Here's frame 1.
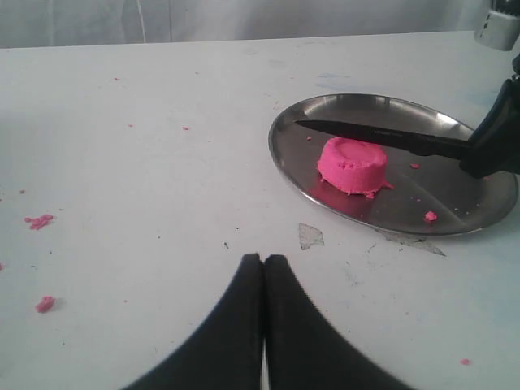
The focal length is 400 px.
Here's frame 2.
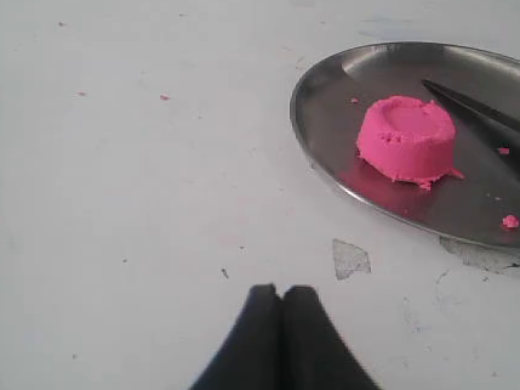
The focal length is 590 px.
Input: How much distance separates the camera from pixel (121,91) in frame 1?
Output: 530 mm
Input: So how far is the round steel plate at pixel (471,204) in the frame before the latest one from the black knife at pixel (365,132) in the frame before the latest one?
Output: 122 mm
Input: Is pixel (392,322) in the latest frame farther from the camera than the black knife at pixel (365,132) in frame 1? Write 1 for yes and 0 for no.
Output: 0
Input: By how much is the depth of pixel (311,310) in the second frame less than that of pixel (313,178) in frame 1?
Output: 293 mm
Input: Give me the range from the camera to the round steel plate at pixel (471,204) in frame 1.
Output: 385 mm
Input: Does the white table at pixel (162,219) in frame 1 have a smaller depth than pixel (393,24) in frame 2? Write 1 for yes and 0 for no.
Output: 1
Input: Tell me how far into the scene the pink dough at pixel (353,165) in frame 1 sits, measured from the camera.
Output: 378 mm
